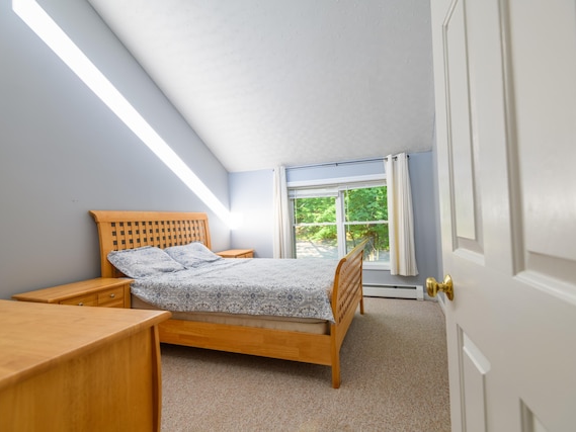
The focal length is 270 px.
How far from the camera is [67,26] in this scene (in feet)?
7.85

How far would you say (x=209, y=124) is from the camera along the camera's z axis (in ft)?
12.6

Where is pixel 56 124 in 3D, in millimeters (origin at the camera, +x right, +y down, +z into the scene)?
(-1973, -775, 2286)

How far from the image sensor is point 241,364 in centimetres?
218

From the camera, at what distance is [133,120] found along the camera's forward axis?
9.87ft

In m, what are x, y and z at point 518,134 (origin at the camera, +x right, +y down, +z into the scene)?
(0.38, -0.13, 0.43)

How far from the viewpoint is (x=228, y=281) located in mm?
2253

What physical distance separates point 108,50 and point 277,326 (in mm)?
3198

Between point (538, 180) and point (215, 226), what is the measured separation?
4.29m

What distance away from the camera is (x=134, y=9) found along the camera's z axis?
101 inches

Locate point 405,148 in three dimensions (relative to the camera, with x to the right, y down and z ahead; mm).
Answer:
(1696, -977, 3839)

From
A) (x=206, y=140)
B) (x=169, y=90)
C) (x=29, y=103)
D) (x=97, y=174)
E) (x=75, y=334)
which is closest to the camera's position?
(x=75, y=334)

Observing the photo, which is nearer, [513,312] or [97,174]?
[513,312]

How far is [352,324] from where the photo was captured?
2.93 metres

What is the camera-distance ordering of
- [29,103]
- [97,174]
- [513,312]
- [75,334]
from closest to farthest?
[513,312] < [75,334] < [29,103] < [97,174]

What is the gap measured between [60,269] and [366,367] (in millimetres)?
2628

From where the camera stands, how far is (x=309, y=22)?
2.49 meters

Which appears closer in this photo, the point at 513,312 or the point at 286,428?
the point at 513,312

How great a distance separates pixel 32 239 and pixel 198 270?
52.6 inches

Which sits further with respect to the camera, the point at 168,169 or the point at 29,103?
the point at 168,169

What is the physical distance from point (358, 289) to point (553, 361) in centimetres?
291

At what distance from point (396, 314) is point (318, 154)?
2.50m

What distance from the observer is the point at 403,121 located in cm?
344
